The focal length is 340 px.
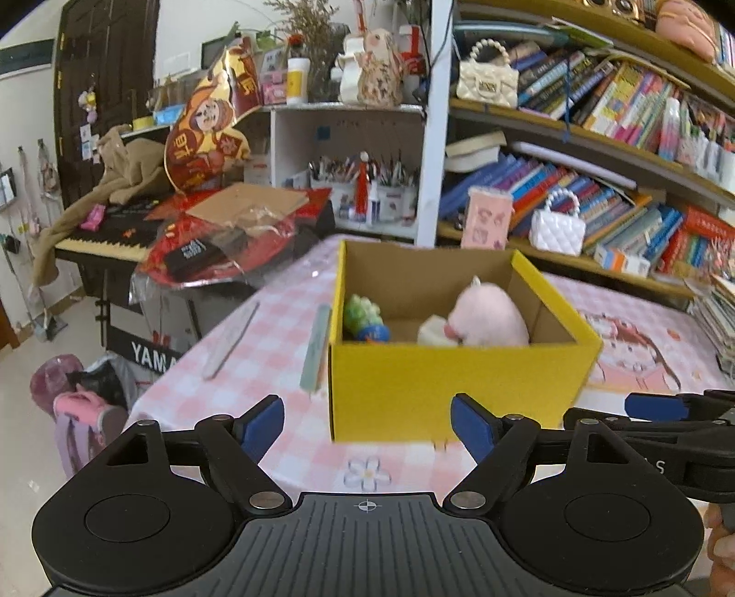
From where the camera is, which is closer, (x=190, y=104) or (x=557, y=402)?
(x=557, y=402)

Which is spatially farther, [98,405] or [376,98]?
[98,405]

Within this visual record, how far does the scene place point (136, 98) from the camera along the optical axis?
1.029 m

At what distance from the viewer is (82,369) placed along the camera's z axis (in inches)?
37.26

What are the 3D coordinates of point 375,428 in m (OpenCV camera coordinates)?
(0.006, 0.098, 0.290)

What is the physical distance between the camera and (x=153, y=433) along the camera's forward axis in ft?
0.254

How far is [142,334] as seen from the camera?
3.430ft

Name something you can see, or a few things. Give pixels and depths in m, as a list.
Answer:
- small green toy (363, 315): 0.415 m
- greenish strip (315, 349): 0.415 m
- pink plush (489, 317): 0.360 m
- table (285, 317): 0.474 m
- yellow box (440, 386): 0.263 m
- grey strip (232, 340): 0.419 m

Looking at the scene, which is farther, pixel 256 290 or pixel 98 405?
pixel 98 405

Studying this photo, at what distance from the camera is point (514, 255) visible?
0.429 meters

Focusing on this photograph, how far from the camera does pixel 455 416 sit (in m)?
0.134

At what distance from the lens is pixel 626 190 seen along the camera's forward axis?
0.602 metres

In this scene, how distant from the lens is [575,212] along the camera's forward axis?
0.636m

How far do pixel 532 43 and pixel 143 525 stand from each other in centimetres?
84.2

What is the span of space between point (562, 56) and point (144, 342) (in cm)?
141.5

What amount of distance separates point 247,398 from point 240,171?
2.544 feet

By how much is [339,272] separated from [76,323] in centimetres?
220.8

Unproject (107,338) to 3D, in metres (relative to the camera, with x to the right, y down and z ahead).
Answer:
(-0.988, 0.083, 1.018)
